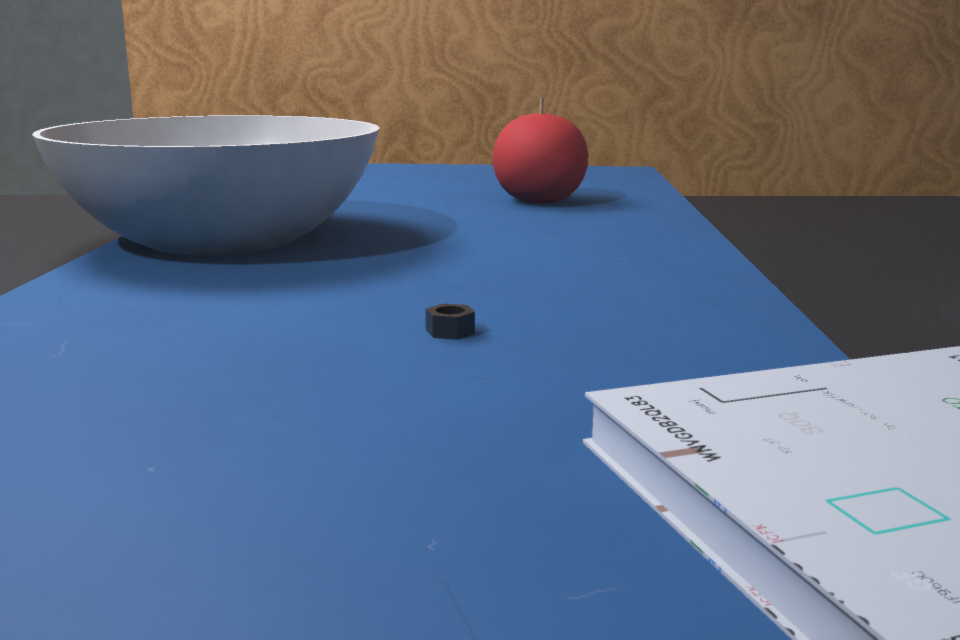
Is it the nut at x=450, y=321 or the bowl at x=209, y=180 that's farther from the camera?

bowl

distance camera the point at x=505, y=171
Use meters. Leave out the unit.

0.583

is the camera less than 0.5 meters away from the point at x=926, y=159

no

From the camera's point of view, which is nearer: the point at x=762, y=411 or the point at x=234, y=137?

point at x=762, y=411

